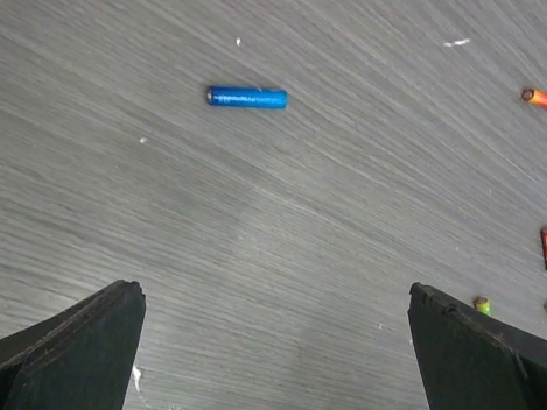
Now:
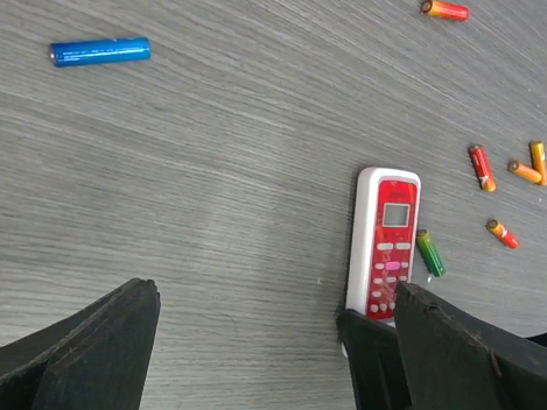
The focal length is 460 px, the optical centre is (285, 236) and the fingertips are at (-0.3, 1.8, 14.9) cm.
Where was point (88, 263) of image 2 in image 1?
[193, 272]
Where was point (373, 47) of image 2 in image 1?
[472, 124]
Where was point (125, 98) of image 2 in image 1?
[255, 138]
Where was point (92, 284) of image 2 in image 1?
[193, 291]
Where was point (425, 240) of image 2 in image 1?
[484, 308]
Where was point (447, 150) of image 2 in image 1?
[520, 228]
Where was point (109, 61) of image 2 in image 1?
[251, 106]
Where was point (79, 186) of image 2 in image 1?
[203, 206]
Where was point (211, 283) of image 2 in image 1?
[288, 310]
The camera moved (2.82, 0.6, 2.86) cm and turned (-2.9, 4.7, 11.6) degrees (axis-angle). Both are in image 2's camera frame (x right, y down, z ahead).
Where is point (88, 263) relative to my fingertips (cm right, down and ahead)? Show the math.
In image 1: (193, 272)
Lens distortion: small
With the camera's turn undone = (193, 272) rotated by (2.9, -4.7, -11.6) degrees = (161, 271)
Disparity in x = 161 - 88 = 73 px
Pixels from centre = 161 - 285 = -124 px
Depth = (focal length * move right - pixels from centre * move ahead) / disparity = (460 * 2.82 - (-124) * 2.86) / 73 = (1297.2 - (-354.64)) / 73 = 1651.84 / 73 = 22.6 cm
Right of the camera = (x - centre x) * depth / focal length = (88 - 285) * 22.6 / 460 = -9.7 cm
Down from the camera = (y - centre y) * depth / focal length = (263 - 236) * 22.6 / 460 = 1.3 cm
From the fingertips = (right, down, depth) - fingertips = (-9.7, 1.3, 22.6) - (-0.3, 1.8, 14.9) = (-9.4, -0.5, 7.7) cm
Is that point where the fingertips would close? no
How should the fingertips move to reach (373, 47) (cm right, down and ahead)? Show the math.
In image 1: (472, 124)
Lens distortion: small
With the camera's turn undone = (472, 124) rotated by (2.9, -4.7, -11.6) degrees = (404, 71)
Disparity in x = 404 - 373 = 31 px
Pixels from centre = 404 - 285 = 119 px
Depth = (focal length * move right - pixels from centre * move ahead) / disparity = (460 * 2.82 - 119 * 2.86) / 31 = (1297.2 - 340.34) / 31 = 956.86 / 31 = 30.9 cm
Right of the camera ~ 6.0 cm
Down from the camera ~ -12.9 cm
From the fingertips = (right, down, depth) - fingertips = (6.0, -12.9, 30.9) - (-0.3, 1.8, 14.9) = (6.3, -14.7, 16.0) cm
Is that point where the fingertips would close? no
